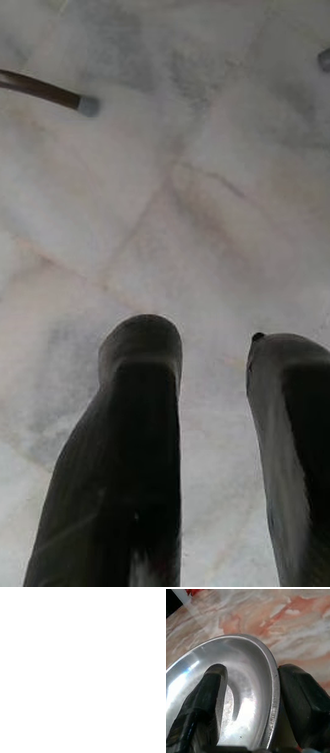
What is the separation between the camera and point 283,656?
16.2cm

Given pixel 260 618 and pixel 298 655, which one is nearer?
pixel 298 655

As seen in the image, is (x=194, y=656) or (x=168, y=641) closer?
(x=194, y=656)

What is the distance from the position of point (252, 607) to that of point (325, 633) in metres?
0.173

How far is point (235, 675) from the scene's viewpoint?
0.523 ft

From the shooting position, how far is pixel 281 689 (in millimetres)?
89

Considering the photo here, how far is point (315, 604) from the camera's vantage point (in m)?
0.195

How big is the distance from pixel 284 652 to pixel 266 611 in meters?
0.116

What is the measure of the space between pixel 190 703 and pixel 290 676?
56mm

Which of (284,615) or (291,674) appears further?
(284,615)

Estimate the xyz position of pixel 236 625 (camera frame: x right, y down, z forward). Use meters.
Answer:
(-0.022, -0.087, 0.263)

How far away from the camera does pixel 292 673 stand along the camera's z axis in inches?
3.23

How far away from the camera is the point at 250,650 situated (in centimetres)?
13.9

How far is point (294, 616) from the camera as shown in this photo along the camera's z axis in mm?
201

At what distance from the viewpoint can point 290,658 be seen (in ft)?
0.513

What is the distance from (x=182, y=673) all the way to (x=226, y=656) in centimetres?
7.5

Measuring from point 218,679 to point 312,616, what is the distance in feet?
0.547

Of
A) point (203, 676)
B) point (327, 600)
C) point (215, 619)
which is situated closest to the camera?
point (203, 676)

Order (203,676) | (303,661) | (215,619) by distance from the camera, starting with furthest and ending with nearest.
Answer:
(215,619) → (303,661) → (203,676)

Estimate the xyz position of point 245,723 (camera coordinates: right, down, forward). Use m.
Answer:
(-0.003, 0.047, 0.122)

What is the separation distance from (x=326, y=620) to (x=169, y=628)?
0.551 meters

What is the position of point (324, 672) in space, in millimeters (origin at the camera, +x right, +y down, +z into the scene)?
(69, 1, 128)

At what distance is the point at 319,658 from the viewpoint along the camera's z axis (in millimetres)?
140
